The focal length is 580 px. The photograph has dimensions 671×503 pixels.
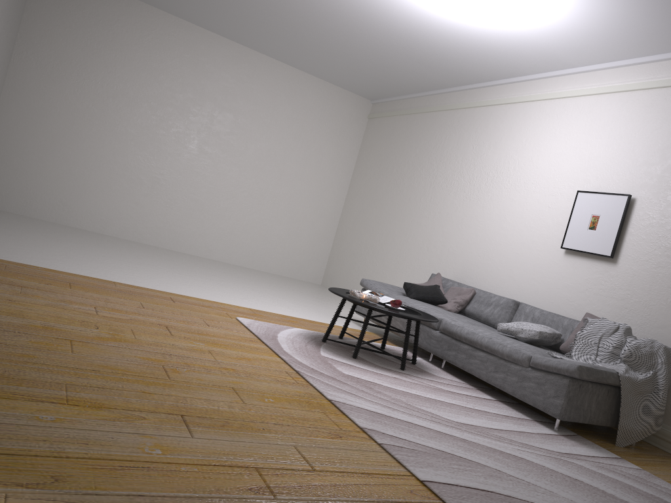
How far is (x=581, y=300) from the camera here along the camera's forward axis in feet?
17.4

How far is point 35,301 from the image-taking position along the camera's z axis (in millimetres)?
3470

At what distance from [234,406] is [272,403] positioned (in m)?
0.25

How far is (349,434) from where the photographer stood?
271cm

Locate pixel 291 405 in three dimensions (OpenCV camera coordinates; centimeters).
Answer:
(-33, 76, 289)

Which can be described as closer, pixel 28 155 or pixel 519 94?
pixel 519 94

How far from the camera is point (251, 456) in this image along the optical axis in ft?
7.09

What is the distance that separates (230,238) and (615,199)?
5732mm

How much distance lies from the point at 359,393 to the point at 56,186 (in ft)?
20.3

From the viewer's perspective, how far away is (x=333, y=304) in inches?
300

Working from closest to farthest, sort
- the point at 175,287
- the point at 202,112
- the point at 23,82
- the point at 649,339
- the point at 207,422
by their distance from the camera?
the point at 207,422 → the point at 649,339 → the point at 175,287 → the point at 23,82 → the point at 202,112

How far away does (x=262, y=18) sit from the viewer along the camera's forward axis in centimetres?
717

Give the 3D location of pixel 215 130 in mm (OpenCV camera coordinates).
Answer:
(-2133, -1806, 8628)

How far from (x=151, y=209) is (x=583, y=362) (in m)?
6.37

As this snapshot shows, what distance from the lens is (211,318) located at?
444cm

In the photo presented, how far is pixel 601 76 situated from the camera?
5712mm

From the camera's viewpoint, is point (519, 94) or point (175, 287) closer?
point (175, 287)

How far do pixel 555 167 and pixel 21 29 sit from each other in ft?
22.0

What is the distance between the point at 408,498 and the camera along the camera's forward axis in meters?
2.18

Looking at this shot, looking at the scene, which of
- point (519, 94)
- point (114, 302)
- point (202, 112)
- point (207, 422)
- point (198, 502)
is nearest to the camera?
point (198, 502)

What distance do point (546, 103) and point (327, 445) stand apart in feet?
16.4

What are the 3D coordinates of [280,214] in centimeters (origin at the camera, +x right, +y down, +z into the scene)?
(-126, -60, 930)

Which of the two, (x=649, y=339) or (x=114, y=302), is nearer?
(x=114, y=302)
